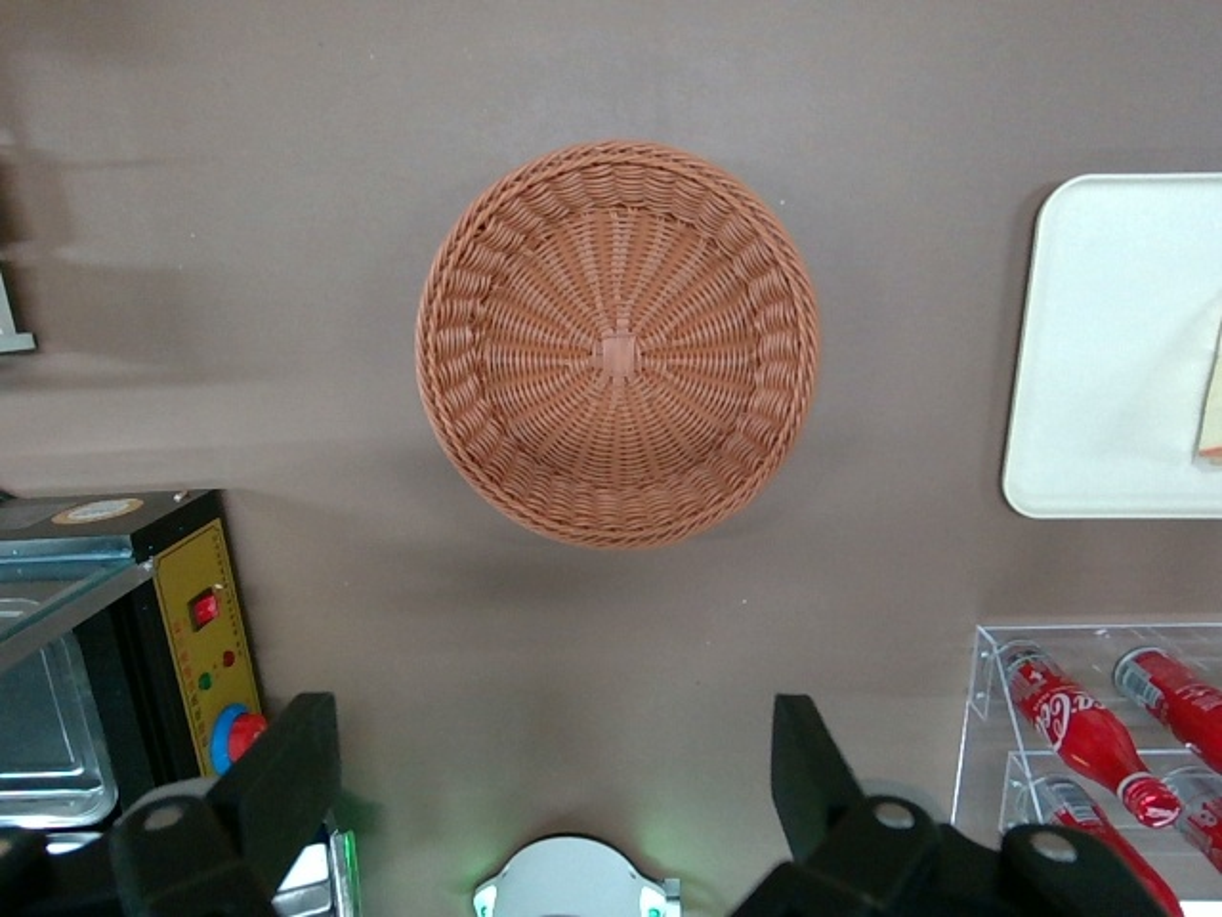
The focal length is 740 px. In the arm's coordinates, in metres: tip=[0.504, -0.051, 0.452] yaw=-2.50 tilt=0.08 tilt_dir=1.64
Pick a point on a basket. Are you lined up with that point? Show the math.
Basket: pixel (619, 344)
Where the gripper would land: (621, 404)
Offset right in the image: about 0.000 m
Offset up in the image: about 0.048 m
Image right, in the arm's axes = (cos(yaw), sin(yaw)) = (cos(-2.50), sin(-2.50)) = (-0.801, -0.598)
Image up, in the arm's axes = (-sin(yaw), cos(yaw)) = (0.598, -0.801)
Move = offset right * image right + offset up * image up = 0.000 * (-0.801, -0.598) + 0.048 * (0.598, -0.801) = (0.029, -0.038) m
New position = tip + move = (0.504, -0.051) + (0.029, -0.038) = (0.533, -0.089) m
Length of the move = sqrt(0.029^2 + (-0.038)^2) = 0.048 m
Lined up (within 0.02 m)? 0.048 >= 0.02, so no
